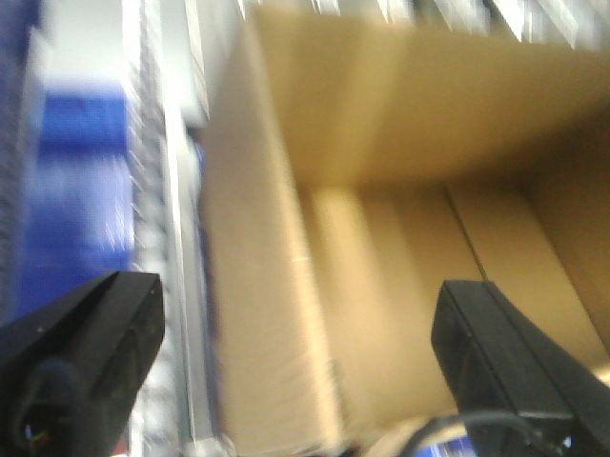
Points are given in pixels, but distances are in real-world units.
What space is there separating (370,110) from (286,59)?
11.0 centimetres

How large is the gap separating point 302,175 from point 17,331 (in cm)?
43.5

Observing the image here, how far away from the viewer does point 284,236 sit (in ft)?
0.820

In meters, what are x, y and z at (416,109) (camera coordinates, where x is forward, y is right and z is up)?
(0.445, 0.116, 0.093)

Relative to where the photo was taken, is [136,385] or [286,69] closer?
[136,385]

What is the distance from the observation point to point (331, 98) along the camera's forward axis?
0.417m

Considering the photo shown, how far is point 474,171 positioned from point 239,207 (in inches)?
14.23

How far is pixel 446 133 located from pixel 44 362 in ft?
1.527

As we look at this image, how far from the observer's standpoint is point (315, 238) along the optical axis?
19.94 inches

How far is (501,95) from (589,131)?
129mm

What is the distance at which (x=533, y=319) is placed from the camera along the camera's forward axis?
0.506m

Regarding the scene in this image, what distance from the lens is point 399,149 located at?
491mm

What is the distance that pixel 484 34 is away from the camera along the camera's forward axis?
37.5cm

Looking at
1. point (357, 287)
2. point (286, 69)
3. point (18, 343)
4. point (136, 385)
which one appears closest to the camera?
point (18, 343)

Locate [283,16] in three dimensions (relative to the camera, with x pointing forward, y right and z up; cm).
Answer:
(32.6, -0.7, 13.2)

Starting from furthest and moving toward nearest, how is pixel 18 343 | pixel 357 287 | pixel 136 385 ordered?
pixel 357 287, pixel 136 385, pixel 18 343

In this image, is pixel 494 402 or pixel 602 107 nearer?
pixel 494 402

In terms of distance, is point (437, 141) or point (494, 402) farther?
point (437, 141)

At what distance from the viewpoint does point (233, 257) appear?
0.308 m

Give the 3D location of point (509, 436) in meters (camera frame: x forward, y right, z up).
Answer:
(0.074, 0.034, -0.036)

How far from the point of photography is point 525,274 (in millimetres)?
536

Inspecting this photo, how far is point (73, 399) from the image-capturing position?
72mm

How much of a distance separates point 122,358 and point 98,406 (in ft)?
0.038
